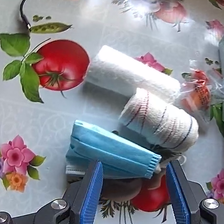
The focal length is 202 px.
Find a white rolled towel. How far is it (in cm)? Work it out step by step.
Pixel: (130, 76)
Edges: (90, 61), (181, 95)
Span in the image = √((181 − 90)² + (95 − 61)²) = 97 px
Actual span ≈ 10.6 cm
Depth = focal length × actual span ÷ span in the image = 202 × 10.6 ÷ 97 = 22.1 cm
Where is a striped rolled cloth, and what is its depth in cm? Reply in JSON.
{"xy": [160, 120], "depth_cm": 18.5}
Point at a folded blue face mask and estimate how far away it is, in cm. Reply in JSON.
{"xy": [110, 152], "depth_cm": 17.5}
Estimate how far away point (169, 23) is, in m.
0.274
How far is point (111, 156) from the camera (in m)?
0.175
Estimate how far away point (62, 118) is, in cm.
20.3
